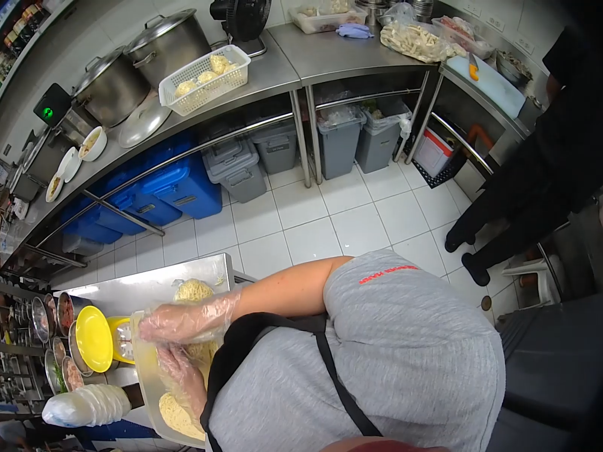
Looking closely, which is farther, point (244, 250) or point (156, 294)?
point (244, 250)

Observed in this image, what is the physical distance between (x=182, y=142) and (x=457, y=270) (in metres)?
1.765

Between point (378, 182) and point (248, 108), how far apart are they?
37.05 inches

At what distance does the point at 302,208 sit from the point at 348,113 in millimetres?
668

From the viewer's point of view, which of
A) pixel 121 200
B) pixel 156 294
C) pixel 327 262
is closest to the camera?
pixel 327 262

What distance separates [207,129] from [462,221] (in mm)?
1608

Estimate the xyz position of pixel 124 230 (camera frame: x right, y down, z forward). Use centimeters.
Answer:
(-144.5, 3.6, 149.6)

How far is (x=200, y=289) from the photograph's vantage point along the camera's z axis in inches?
18.53

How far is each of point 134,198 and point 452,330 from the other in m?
1.490

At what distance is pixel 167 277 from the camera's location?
0.532 meters

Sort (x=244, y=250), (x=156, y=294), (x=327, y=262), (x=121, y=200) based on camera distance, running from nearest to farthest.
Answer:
1. (x=327, y=262)
2. (x=156, y=294)
3. (x=121, y=200)
4. (x=244, y=250)

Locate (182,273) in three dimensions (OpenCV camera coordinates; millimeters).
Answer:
(-306, 124, 534)

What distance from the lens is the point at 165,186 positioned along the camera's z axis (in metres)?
1.017

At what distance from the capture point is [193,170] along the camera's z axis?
3.526 feet

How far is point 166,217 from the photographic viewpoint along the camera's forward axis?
1.450 metres

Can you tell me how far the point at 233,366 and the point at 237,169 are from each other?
3.344 ft

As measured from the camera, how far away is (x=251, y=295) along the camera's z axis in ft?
0.946

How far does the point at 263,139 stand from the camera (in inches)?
45.39

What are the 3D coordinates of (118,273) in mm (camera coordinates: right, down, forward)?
(-1531, 402, 1471)

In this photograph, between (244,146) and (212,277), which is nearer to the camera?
(212,277)

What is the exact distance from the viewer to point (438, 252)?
1277mm

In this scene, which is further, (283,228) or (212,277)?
(283,228)

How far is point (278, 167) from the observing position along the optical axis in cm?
150.0
